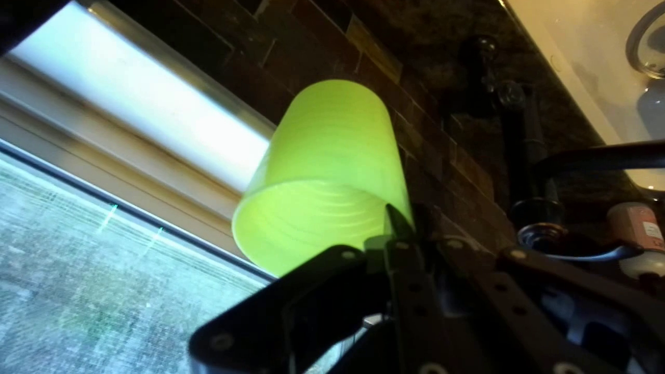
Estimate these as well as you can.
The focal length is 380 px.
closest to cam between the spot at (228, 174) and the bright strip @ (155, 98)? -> The bright strip @ (155, 98) is closer to the camera.
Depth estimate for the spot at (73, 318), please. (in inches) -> I'd estimate 12.1 in.
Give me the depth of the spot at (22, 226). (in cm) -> Maybe 30.2 cm.
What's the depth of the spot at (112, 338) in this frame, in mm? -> The depth is 320 mm.
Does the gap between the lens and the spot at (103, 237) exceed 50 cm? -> no
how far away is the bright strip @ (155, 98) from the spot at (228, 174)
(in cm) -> Close to 8.8 cm.
